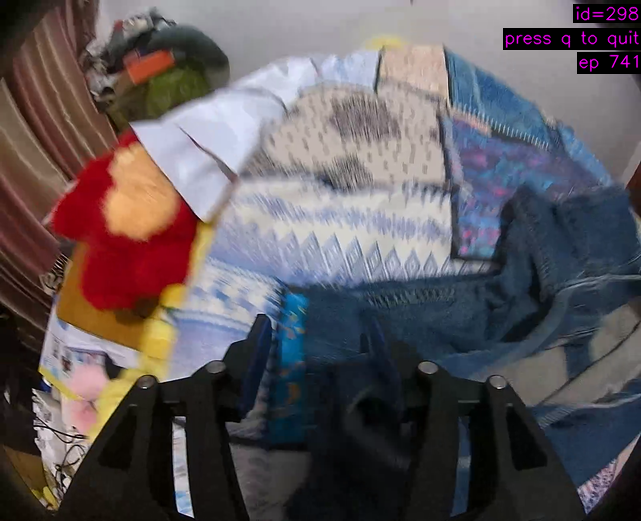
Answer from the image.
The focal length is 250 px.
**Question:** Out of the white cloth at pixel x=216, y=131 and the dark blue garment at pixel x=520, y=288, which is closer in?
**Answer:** the dark blue garment

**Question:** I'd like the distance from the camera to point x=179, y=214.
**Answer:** about 24.9 centimetres

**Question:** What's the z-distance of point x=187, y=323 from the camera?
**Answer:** about 14.7 centimetres

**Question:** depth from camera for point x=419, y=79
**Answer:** about 33.1 centimetres

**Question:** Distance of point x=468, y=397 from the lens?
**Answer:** about 6.3 centimetres

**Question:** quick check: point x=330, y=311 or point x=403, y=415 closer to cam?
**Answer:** point x=403, y=415

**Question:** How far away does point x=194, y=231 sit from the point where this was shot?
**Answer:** about 26.0 centimetres

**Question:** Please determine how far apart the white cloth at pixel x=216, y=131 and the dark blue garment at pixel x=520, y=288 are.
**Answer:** about 39.1 centimetres

